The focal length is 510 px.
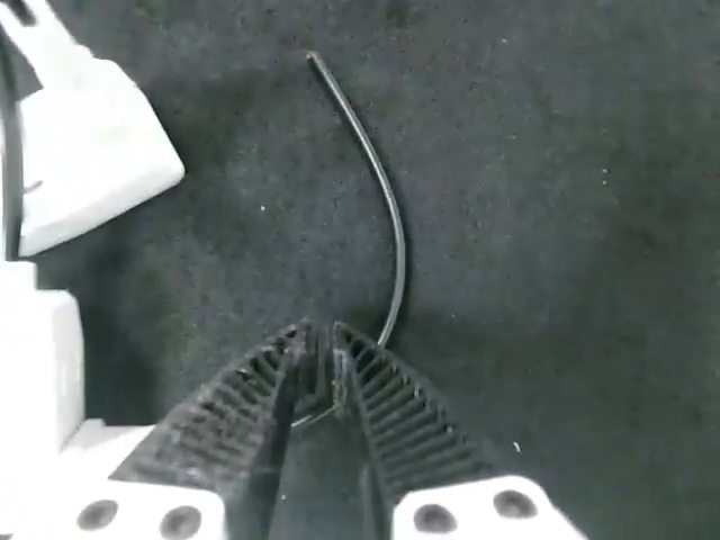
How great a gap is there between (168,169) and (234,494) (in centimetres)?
10.6

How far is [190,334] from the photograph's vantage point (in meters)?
0.158

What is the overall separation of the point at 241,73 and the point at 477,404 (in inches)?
5.09

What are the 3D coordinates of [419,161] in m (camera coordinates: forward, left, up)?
(0.164, -0.016, 0.035)

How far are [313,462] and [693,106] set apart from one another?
6.65 inches

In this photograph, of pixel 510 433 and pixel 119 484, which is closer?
pixel 119 484

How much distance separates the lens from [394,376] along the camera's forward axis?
11.1 cm

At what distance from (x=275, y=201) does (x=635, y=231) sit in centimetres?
11.6

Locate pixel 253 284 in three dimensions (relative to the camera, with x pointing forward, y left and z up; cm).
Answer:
(16.0, 3.7, -0.4)

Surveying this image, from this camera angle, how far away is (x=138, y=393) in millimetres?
156

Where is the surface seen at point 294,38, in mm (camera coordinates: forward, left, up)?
(165, 25, 75)

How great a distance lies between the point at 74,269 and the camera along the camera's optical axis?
15.7 cm

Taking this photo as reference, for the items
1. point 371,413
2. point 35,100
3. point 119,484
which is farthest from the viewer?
point 35,100

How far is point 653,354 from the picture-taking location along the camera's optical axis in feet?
0.532

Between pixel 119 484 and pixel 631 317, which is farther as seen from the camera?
pixel 631 317

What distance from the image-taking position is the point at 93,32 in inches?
6.40

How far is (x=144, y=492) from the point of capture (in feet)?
0.253

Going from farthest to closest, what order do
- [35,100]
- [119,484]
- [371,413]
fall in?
[35,100] → [371,413] → [119,484]

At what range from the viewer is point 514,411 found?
159mm

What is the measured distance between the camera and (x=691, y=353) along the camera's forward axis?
0.163 m

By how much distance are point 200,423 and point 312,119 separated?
0.341ft

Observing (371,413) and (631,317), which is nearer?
(371,413)
